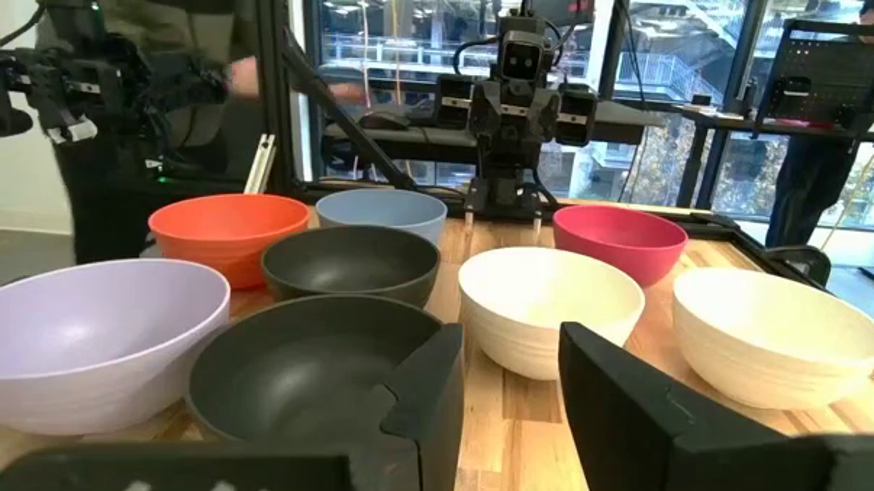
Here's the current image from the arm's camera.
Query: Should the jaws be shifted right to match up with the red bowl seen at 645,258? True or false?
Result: true
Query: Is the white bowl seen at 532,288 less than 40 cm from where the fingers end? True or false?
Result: true
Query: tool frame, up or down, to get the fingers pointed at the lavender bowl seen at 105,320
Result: down
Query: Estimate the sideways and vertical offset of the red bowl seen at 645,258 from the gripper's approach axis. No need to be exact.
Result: right by 16 cm / down by 11 cm
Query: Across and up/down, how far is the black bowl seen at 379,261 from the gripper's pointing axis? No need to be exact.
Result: left by 10 cm / down by 11 cm
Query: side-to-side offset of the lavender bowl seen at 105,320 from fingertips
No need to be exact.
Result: left by 28 cm
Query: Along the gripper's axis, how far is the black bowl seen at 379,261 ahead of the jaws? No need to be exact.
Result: around 34 cm
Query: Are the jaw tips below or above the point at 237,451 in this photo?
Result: above
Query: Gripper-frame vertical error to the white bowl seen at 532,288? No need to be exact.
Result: down by 12 cm
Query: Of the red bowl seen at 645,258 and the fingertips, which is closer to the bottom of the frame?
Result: the fingertips
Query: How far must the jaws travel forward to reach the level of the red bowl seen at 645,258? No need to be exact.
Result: around 35 cm
